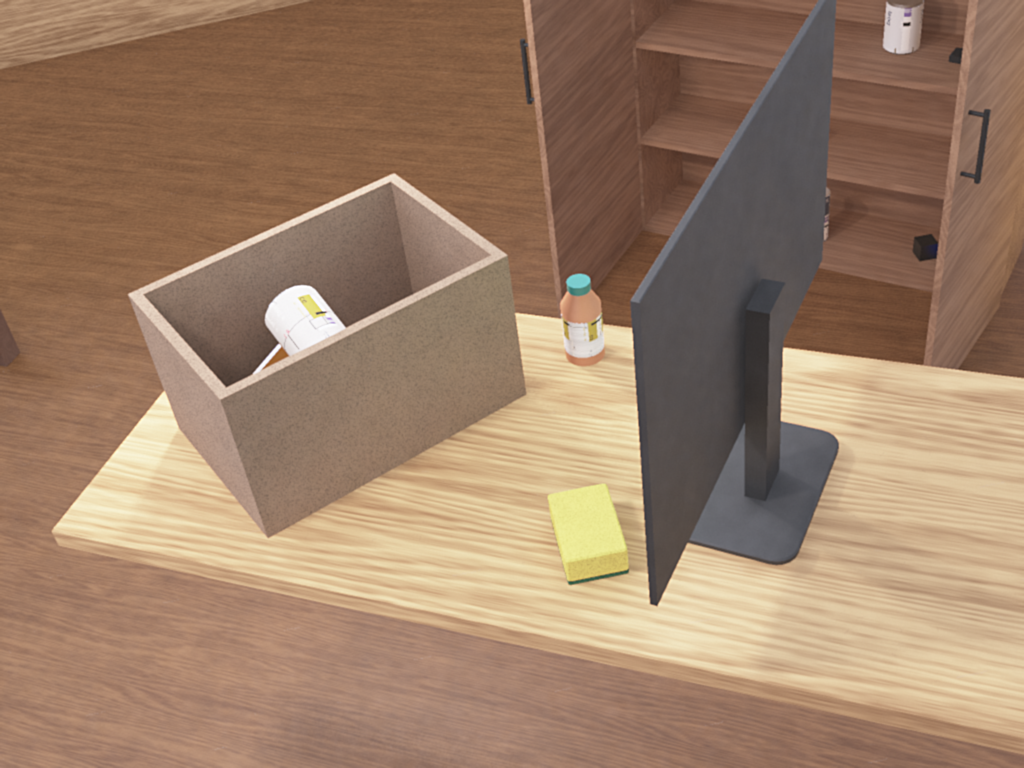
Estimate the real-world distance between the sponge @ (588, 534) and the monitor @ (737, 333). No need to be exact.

~1 foot

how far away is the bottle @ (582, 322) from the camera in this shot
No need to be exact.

~5 feet

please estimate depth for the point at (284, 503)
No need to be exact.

~5 feet

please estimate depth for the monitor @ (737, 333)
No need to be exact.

~4 feet

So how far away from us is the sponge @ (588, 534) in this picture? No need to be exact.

~5 feet

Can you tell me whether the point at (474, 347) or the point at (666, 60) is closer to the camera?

The point at (474, 347)

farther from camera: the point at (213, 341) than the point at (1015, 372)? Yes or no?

No

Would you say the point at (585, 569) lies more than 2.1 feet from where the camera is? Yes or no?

Yes

